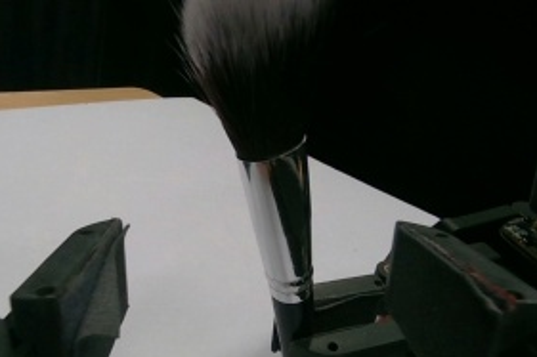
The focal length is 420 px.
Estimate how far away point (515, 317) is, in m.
0.068
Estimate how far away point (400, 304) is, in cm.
9.9
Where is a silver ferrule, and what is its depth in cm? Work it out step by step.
Pixel: (276, 176)
Edge pixels: (255, 229), (308, 221)
Size in the image = sqrt((308 - 255)^2 + (229 - 221)^2) = 54 px
True size ≈ 1.2 cm
Distance = focal length * true size / size in the image = 420 * 1.2 / 54 = 9.3 cm
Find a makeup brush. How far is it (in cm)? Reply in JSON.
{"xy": [249, 39], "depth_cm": 7.1}
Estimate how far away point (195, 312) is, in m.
0.244
